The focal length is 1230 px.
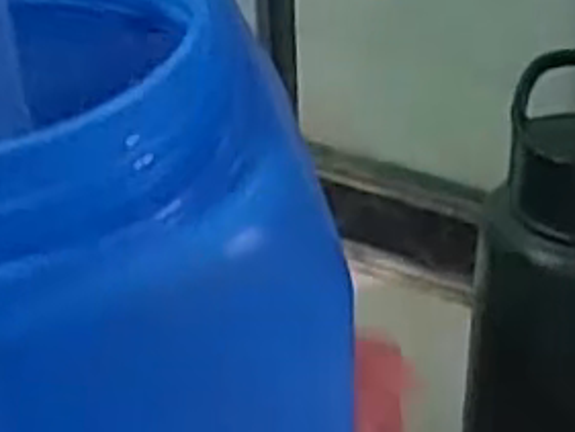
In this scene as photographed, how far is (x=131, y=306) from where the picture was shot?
0.259 metres

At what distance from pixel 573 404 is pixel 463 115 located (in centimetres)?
21.4

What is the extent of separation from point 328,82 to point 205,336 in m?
0.487

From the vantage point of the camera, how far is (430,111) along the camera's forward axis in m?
0.731

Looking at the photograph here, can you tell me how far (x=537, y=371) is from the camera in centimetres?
56.7

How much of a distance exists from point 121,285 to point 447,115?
494 millimetres

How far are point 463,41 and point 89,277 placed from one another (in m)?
0.493

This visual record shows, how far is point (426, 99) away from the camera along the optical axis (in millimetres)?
730

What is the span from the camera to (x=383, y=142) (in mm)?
749

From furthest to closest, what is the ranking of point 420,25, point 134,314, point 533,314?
point 420,25 > point 533,314 > point 134,314

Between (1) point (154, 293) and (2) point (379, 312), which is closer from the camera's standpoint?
(1) point (154, 293)

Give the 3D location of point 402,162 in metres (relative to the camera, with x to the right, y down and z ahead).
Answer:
(0.070, -0.033, 0.748)

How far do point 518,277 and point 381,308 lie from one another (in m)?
0.226

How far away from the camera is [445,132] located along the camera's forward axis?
731mm

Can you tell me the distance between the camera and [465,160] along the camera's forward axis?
72.9 cm

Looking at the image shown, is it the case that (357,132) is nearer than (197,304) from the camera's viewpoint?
No

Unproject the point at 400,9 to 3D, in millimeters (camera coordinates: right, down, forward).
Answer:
(66, -121, 719)

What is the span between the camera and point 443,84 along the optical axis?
72.4 cm

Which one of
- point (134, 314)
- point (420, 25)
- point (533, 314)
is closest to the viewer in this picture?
point (134, 314)

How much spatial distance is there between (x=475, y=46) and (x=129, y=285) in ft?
1.590

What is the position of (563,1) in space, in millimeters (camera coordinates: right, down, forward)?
(152, -119, 672)

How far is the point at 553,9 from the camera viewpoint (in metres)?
0.676

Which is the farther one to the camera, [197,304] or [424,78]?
[424,78]
